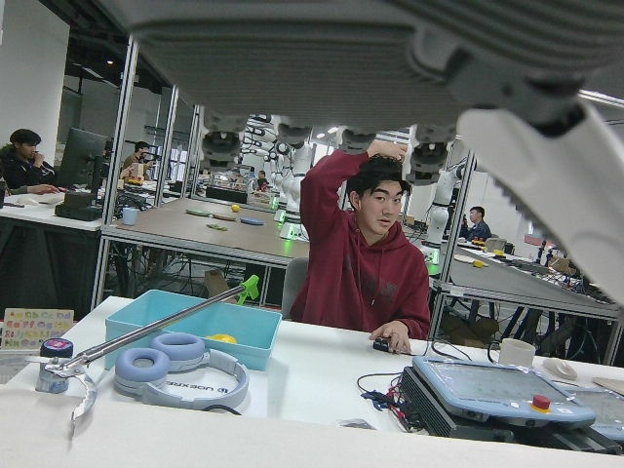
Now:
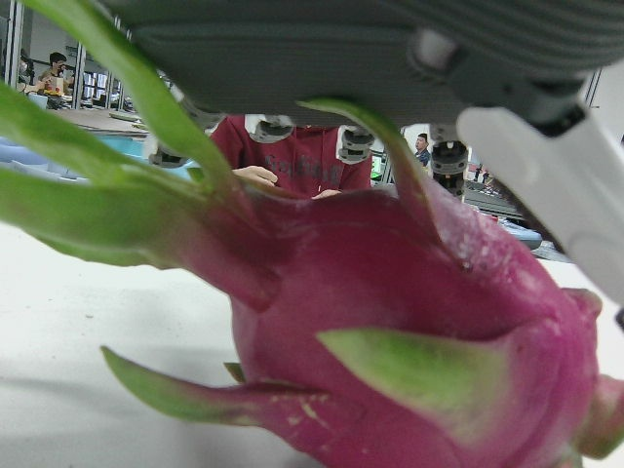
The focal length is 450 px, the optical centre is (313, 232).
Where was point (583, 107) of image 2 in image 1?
on the gripper
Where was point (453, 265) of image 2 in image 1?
out of view
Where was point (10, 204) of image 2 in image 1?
out of view
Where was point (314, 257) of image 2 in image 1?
out of view
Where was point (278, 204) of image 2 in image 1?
out of view
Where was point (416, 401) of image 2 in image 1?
out of view
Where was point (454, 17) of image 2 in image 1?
on the gripper
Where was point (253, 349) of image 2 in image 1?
out of view
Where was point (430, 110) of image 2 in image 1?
on the gripper
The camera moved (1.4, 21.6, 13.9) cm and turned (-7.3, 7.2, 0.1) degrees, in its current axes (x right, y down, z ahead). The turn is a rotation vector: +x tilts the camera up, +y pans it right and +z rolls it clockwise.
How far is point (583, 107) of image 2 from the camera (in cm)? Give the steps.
Same point in image 1: it moves with the camera, so can't triangulate
Depth by eye ~ 7.8 cm
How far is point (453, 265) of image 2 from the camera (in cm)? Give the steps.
Same point in image 1: out of view, so can't triangulate
Depth by eye ~ 10.0 cm
